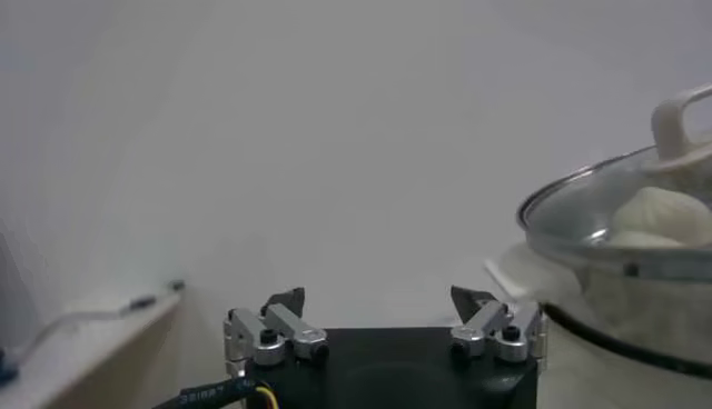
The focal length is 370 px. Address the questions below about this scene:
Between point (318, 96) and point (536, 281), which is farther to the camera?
point (318, 96)

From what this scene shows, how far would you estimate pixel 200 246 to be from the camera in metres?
0.623

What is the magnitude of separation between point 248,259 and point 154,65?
35.0 centimetres

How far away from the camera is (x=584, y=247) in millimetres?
228

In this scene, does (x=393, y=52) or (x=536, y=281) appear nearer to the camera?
(x=536, y=281)

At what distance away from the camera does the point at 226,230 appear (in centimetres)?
62.0

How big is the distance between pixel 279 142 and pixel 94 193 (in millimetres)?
328

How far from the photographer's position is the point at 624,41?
575mm

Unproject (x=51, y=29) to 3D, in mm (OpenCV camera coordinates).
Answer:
(-484, -288, 579)

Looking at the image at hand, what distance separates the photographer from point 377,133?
0.597 meters

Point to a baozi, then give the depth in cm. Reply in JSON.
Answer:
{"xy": [666, 210], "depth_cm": 32.2}

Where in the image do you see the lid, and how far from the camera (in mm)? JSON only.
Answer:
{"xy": [590, 210], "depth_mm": 379}

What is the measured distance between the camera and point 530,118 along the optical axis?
0.592 m

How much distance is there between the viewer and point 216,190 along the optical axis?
611mm

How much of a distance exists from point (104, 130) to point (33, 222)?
0.205 metres

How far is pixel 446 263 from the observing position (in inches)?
24.54

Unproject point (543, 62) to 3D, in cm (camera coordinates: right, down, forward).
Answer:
(29.8, -23.5, 58.0)

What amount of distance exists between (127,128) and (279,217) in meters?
0.289
